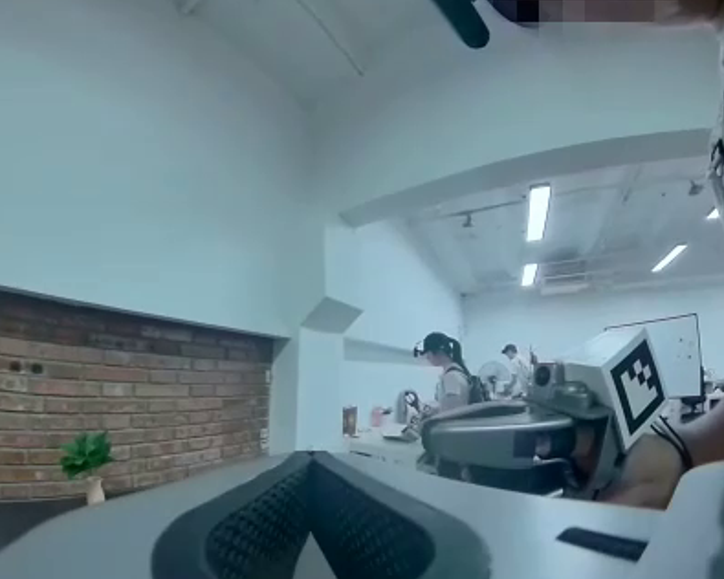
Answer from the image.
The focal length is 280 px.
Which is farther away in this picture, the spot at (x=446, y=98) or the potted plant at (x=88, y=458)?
The spot at (x=446, y=98)
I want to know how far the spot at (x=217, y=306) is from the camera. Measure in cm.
Around 99.9 centimeters
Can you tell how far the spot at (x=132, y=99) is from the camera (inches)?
Around 29.7 inches
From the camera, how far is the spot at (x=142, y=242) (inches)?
Around 29.9 inches
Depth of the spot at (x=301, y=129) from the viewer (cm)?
Around 179.0 centimeters
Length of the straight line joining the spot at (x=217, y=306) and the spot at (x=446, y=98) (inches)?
Around 63.1 inches
